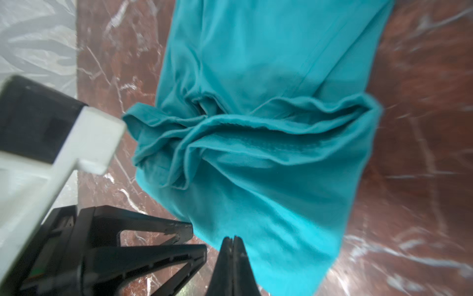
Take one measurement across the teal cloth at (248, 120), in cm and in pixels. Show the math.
Real size ≈ 20.8 cm
Endpoints: (157, 91), (367, 159)
Apparent size = √((367 − 157)² + (159 − 91)²) = 221 px
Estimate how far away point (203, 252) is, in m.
0.134
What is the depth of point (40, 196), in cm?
7.9
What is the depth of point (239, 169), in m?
0.130
